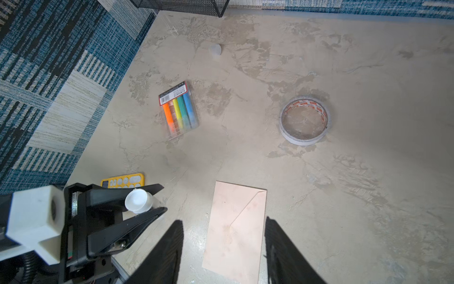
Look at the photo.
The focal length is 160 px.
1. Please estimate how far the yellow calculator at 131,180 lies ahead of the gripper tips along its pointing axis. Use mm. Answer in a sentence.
In the pointing direction, the distance still to close between the jaws and the yellow calculator at 131,180 is 272 mm.
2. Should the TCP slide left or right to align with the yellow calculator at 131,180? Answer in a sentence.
In the photo, the yellow calculator at 131,180 is found to the left of the gripper.
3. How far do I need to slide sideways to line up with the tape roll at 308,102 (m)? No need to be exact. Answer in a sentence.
The horizontal offset in the image from the tool tip to the tape roll at 308,102 is 0.17 m to the right.
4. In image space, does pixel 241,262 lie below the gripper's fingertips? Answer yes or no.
Yes.
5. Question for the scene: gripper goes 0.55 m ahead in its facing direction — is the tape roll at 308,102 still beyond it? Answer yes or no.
no
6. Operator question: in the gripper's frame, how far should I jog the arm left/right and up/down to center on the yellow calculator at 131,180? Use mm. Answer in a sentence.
To line the gripper up with the yellow calculator at 131,180 in its own frame, it should move 241 mm to the left and 193 mm down.
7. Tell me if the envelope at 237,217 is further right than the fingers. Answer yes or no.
yes
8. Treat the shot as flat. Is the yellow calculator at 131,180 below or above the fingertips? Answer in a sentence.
The yellow calculator at 131,180 appears above the fingertips in the shot.
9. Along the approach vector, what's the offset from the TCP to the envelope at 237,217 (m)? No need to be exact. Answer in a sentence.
The gripper's remaining advance to be level with the envelope at 237,217 is 0.16 m.
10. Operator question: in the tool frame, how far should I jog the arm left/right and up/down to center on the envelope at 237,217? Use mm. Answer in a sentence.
In the end effector's frame, pointing the fingers straight at the envelope at 237,217 calls for a shift of 29 mm to the right and 190 mm down.
